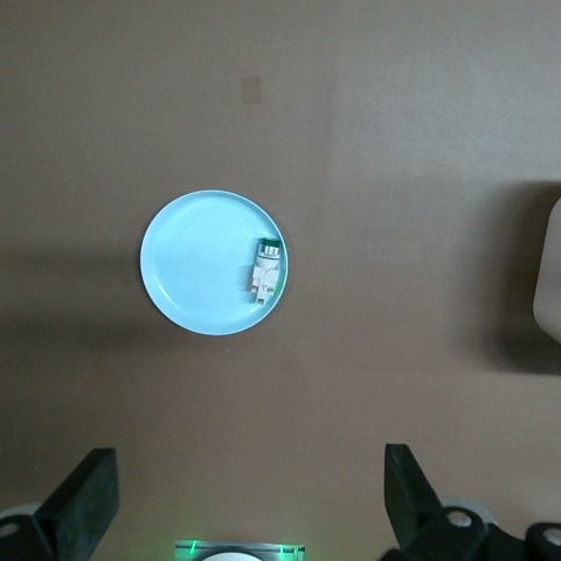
What would it take, sideways and vertically, for the arm to point at the round blue plate at (199, 248)?
9.6 centimeters to the left / 7.3 centimeters up
Distance from the jaw tips to the round blue plate at (199, 248) along the approach axis?
about 42.0 centimeters
